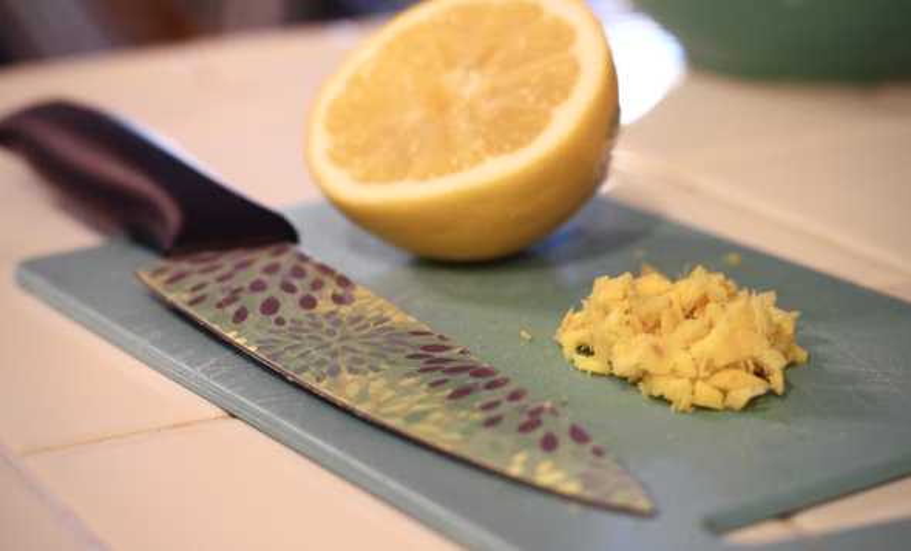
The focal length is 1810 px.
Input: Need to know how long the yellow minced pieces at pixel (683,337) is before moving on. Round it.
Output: That's around 5 cm.
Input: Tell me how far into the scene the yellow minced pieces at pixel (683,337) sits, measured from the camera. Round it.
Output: Roughly 38 cm from the viewpoint.
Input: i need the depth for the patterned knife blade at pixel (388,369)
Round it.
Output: 39 cm from the camera.
